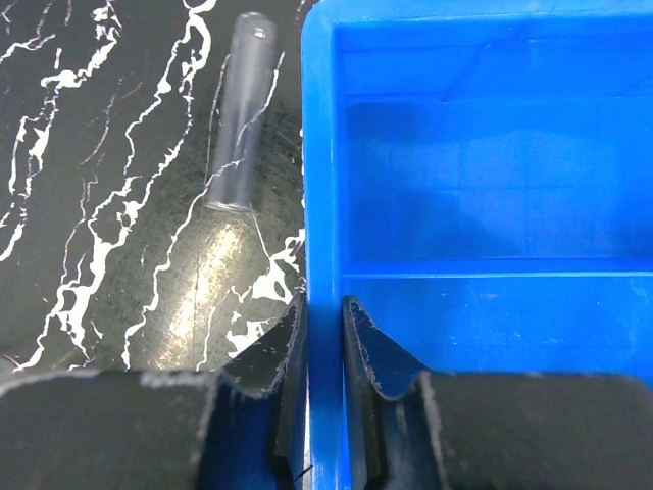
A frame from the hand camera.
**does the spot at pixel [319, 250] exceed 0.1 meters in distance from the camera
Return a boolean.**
true

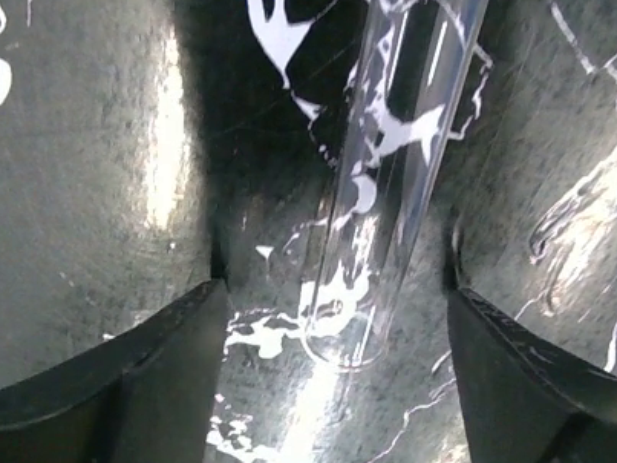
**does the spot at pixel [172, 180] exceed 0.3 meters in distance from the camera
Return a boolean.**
false

